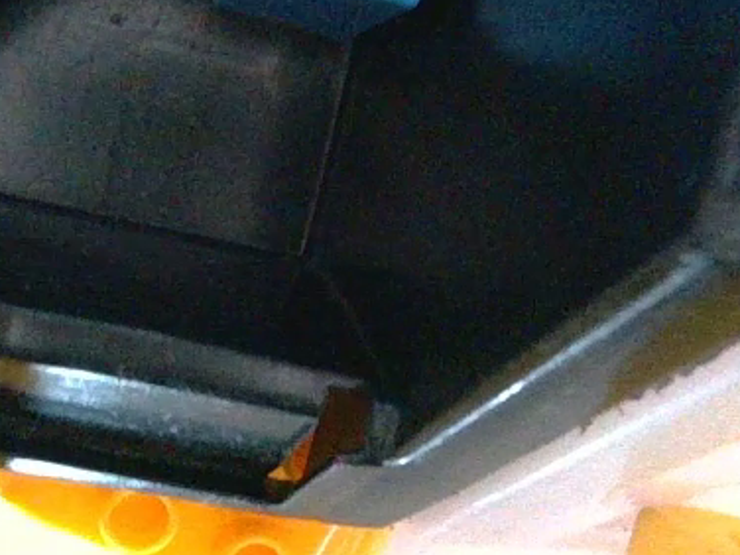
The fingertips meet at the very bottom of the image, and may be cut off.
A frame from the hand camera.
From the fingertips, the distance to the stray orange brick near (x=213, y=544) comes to 2.0 cm.
